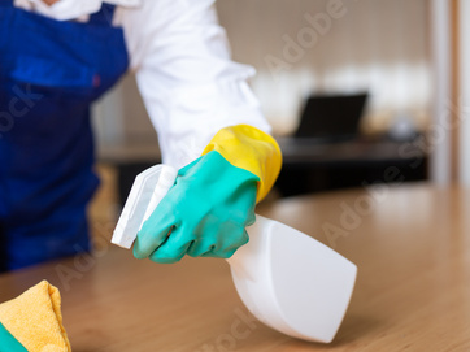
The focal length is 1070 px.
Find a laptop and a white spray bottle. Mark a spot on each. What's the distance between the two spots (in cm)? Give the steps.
Laptop: pixel (330, 118), depth ≈ 448.0 cm
White spray bottle: pixel (265, 265), depth ≈ 118.4 cm
Gap in the image plane ≈ 78.5 cm
Depth gap = 448.0 − 118.4 = 329.6 cm
Total distance = √(gap in the image plane² + depth gap²) = √(78.5² + 329.6²) = 338.8 cm
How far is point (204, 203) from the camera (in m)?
1.136
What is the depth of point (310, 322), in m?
1.213
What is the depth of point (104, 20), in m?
1.565
